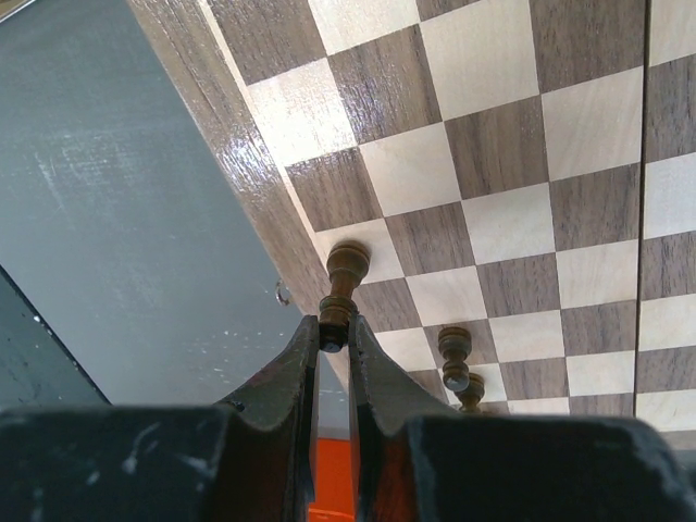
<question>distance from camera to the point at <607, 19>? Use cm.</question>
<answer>It's about 11.5 centimetres away.</answer>
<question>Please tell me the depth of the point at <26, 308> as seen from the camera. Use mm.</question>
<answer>Approximately 282 millimetres.</answer>
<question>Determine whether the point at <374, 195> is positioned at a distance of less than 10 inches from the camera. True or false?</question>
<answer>true</answer>
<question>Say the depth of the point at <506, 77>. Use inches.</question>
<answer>It's roughly 5.0 inches from the lens.</answer>
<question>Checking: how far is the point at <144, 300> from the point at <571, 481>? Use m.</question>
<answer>approx 0.268 metres</answer>
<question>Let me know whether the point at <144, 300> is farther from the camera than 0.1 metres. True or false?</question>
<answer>true</answer>
